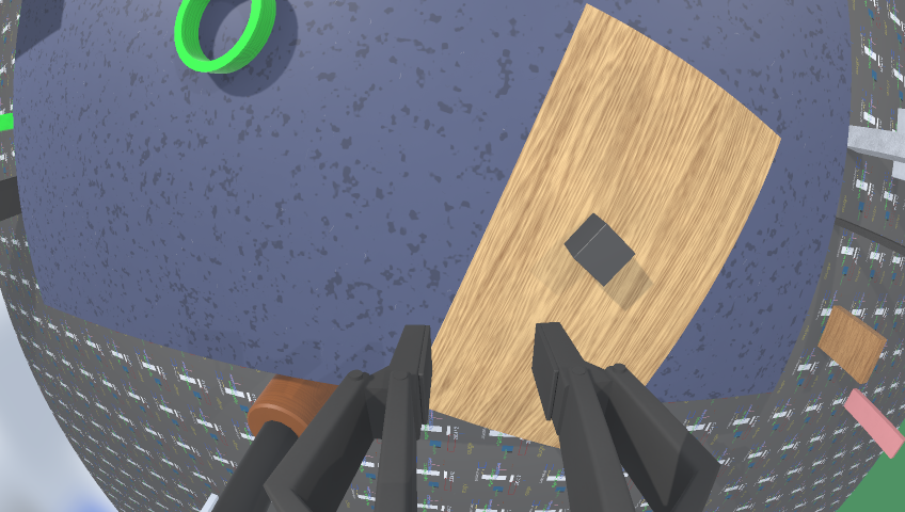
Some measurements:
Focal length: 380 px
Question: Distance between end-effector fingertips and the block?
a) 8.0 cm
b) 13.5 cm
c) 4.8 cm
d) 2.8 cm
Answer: b

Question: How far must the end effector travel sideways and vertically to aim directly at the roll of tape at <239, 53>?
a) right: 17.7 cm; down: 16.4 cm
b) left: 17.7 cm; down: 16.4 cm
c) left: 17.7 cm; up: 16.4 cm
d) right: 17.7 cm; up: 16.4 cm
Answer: c

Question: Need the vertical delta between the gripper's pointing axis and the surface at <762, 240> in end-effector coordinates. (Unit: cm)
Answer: up: 1.8 cm

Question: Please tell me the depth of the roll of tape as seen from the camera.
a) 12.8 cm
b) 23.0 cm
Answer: b

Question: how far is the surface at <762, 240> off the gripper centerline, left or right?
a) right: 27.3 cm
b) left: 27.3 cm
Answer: a

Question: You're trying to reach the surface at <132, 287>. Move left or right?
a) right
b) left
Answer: b

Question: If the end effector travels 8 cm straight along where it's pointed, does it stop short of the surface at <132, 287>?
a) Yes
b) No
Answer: a

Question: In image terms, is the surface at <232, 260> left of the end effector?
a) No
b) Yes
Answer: b

